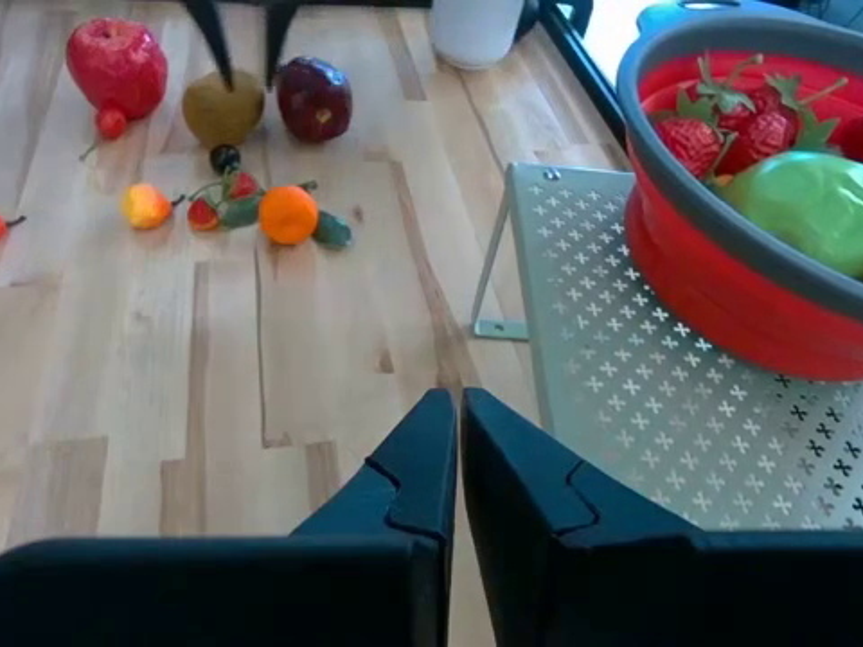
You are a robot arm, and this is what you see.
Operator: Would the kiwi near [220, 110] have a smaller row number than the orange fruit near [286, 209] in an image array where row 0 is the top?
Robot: Yes
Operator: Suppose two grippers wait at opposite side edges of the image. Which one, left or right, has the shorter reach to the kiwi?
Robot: Left
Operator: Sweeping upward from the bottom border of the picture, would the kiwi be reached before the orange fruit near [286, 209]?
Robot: No
